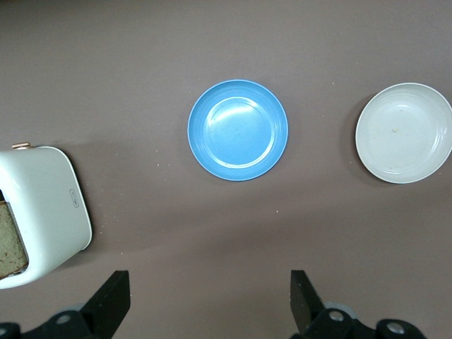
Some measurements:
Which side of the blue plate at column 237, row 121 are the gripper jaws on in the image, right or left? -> left
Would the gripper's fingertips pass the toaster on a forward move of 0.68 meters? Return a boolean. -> true
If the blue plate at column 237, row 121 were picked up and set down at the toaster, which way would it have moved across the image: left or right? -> left
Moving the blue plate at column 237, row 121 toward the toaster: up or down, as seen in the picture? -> down
